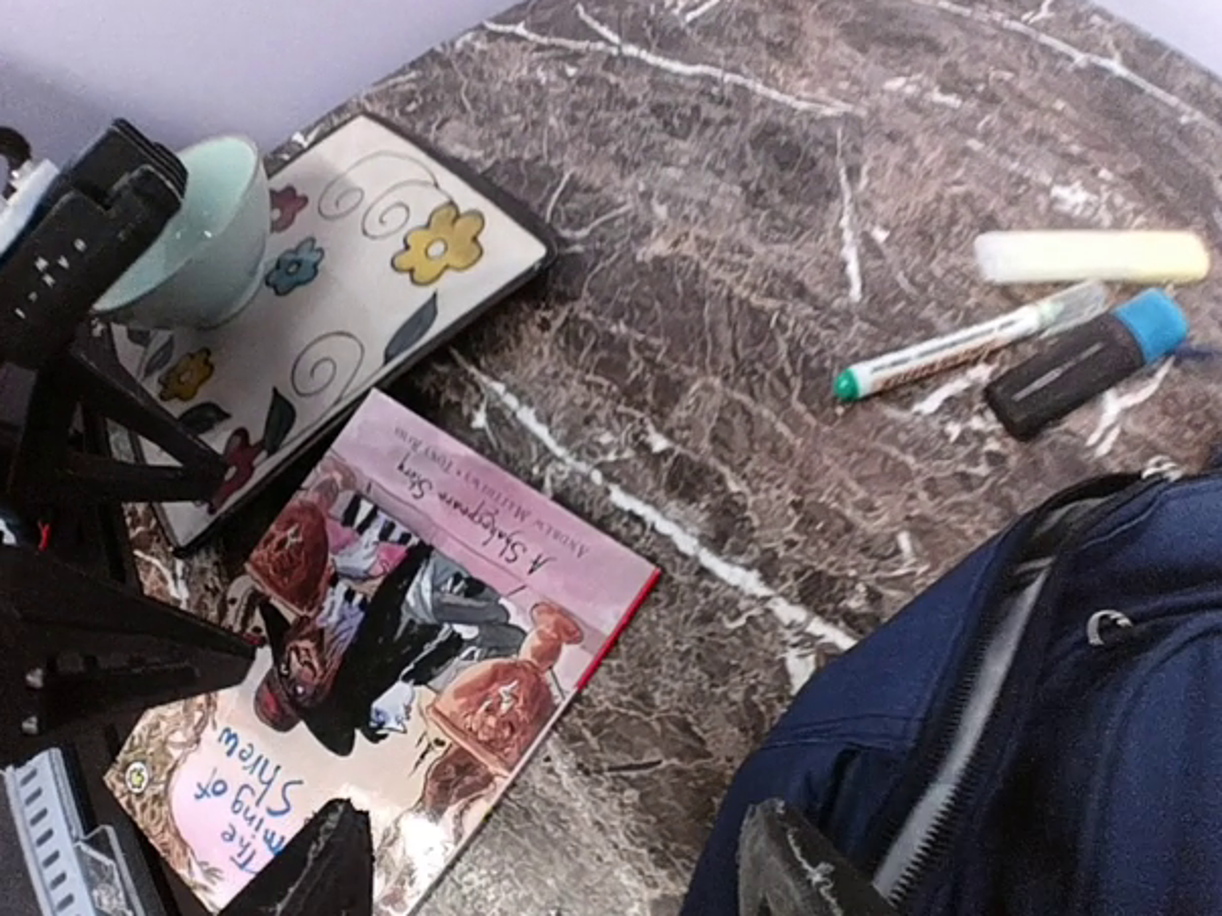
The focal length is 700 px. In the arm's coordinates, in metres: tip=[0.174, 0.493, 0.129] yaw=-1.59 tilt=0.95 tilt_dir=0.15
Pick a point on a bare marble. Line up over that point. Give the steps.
Bare marble: at (556, 910)
Where the gripper would land: (646, 827)
Offset right in the image: about -0.028 m
Offset up in the image: about -0.027 m
Image right, in the arm's axes = (cos(yaw), sin(yaw)) = (cos(-1.59), sin(-1.59)) = (-0.019, -1.000)
Image up, in the arm's axes = (-sin(yaw), cos(yaw)) = (1.000, -0.019)
Move = offset right * image right + offset up * image up = -0.028 * (-0.019, -1.000) + (-0.027) * (1.000, -0.019) = (-0.026, 0.029) m
Goal = tip + move = (0.174, 0.493) + (-0.026, 0.029) = (0.148, 0.522) m
Distance to move = sqrt((-0.026)^2 + 0.029^2) = 0.039 m
Lined up already (within 0.02 m)? 0.039 >= 0.02, so no
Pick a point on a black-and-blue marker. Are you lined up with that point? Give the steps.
Black-and-blue marker: at (1091, 361)
Where the gripper would land: (646, 827)
Offset right in the image: about 0.179 m
Offset up in the image: about 0.136 m
Image right, in the arm's axes = (cos(yaw), sin(yaw)) = (cos(-1.59), sin(-1.59)) = (-0.019, -1.000)
Image up, in the arm's axes = (-sin(yaw), cos(yaw)) = (1.000, -0.019)
Move = offset right * image right + offset up * image up = 0.179 * (-0.019, -1.000) + 0.136 * (1.000, -0.019) = (0.133, -0.182) m
Goal = tip + move = (0.174, 0.493) + (0.133, -0.182) = (0.307, 0.311) m
Distance to move = sqrt(0.133^2 + (-0.182)^2) = 0.225 m
Lined up (within 0.02 m)? 0.225 >= 0.02, so no
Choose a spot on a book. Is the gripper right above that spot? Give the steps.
Book: at (414, 667)
Where the gripper would land: (646, 827)
Offset right in the image: about -0.074 m
Offset up in the image: about 0.053 m
Image right, in the arm's axes = (cos(yaw), sin(yaw)) = (cos(-1.59), sin(-1.59)) = (-0.019, -1.000)
Image up, in the arm's axes = (-sin(yaw), cos(yaw)) = (1.000, -0.019)
Move = offset right * image right + offset up * image up = -0.074 * (-0.019, -1.000) + 0.053 * (1.000, -0.019) = (0.054, 0.073) m
Goal = tip + move = (0.174, 0.493) + (0.054, 0.073) = (0.228, 0.566) m
Distance to move = sqrt(0.054^2 + 0.073^2) = 0.091 m
Lined up (within 0.02 m)? 0.091 >= 0.02, so no
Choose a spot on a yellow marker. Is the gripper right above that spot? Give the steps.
Yellow marker: at (1091, 258)
Where the gripper would land: (646, 827)
Offset right in the image: about 0.206 m
Offset up in the image: about 0.189 m
Image right, in the arm's axes = (cos(yaw), sin(yaw)) = (cos(-1.59), sin(-1.59)) = (-0.019, -1.000)
Image up, in the arm's axes = (-sin(yaw), cos(yaw)) = (1.000, -0.019)
Move = offset right * image right + offset up * image up = 0.206 * (-0.019, -1.000) + 0.189 * (1.000, -0.019) = (0.185, -0.210) m
Goal = tip + move = (0.174, 0.493) + (0.185, -0.210) = (0.359, 0.283) m
Distance to move = sqrt(0.185^2 + (-0.210)^2) = 0.280 m
Lined up (within 0.02 m)? 0.280 >= 0.02, so no
